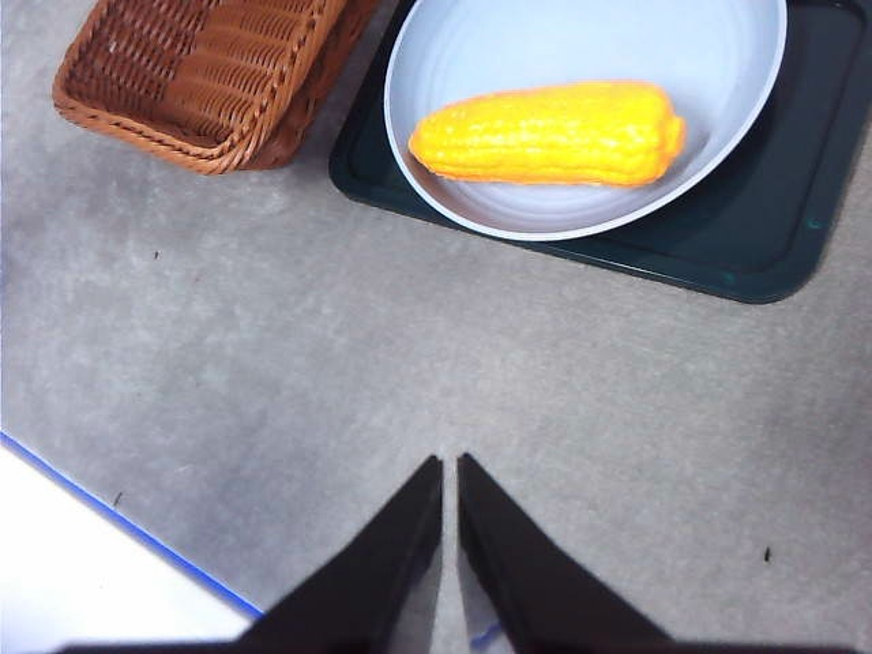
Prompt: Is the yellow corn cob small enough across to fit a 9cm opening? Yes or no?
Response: yes

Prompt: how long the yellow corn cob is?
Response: 13cm

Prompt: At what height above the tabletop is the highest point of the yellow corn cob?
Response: 5cm

